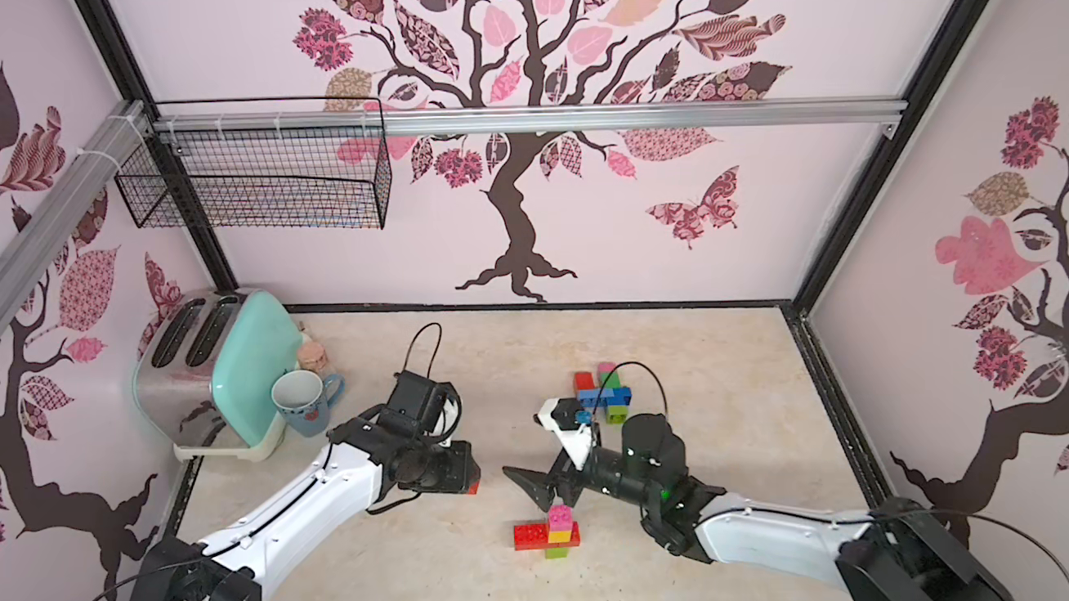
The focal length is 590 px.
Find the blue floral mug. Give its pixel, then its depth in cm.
(301, 394), 100.5 cm
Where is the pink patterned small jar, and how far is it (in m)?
(312, 356), 1.015 m
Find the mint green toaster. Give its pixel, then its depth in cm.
(238, 343), 92.7 cm
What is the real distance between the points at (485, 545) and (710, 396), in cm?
49.7
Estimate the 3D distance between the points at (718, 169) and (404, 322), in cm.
66.2
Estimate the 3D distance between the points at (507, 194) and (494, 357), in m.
0.307
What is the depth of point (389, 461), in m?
0.605
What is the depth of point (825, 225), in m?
1.154
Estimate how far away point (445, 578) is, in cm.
88.2
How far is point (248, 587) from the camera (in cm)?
42.9
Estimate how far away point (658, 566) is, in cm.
89.4
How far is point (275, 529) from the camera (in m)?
0.488
